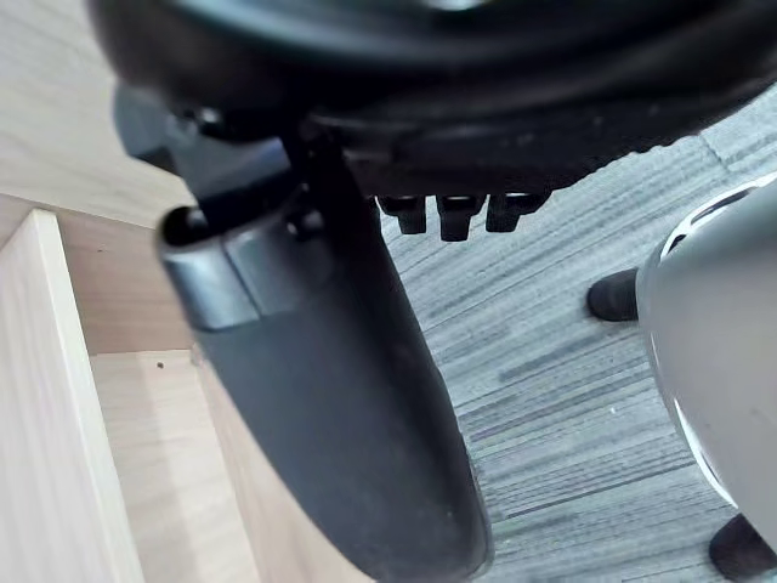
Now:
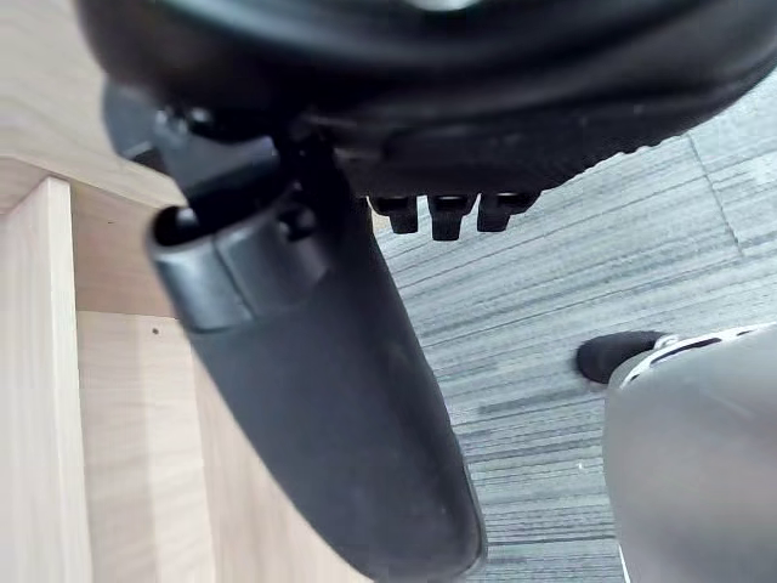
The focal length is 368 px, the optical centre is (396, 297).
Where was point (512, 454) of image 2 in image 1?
[542, 414]
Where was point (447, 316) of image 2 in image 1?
[451, 292]
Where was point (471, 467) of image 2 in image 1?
[503, 436]
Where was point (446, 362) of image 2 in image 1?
[458, 337]
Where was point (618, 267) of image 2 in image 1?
[610, 209]
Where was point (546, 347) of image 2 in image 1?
[555, 301]
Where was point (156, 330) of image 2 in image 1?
[161, 365]
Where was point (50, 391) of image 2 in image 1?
[74, 422]
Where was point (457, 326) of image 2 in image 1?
[463, 300]
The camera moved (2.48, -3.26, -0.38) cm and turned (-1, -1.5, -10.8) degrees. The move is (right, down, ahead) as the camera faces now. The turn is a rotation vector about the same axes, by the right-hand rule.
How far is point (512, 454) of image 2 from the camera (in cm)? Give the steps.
In image 1: (542, 414)
Lens distortion: small
Corrected for the turn = (542, 414) rotated by (1, 1.5, 10.8) degrees = (528, 434)
Disparity in y = 434 - 454 = -20 px
Pixels from centre = 434 - 297 = 137 px
Depth = (focal length * move down - pixels from centre * move ahead) / disparity = (368 * (-3.26) - 137 * (-0.38)) / (-20) = (-1199.68 - (-52.06)) / (-20) = -1147.62 / (-20) = 57.4 cm
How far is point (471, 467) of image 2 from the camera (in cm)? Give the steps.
In image 1: (503, 436)
Lens distortion: small
Corrected for the turn = (503, 436) rotated by (1, 1.5, 10.8) degrees = (485, 448)
Disparity in y = 448 - 467 = -19 px
Pixels from centre = 448 - 297 = 151 px
Depth = (focal length * move down - pixels from centre * move ahead) / disparity = (368 * (-3.26) - 151 * (-0.38)) / (-19) = (-1199.68 - (-57.38)) / (-19) = -1142.3 / (-19) = 60.1 cm
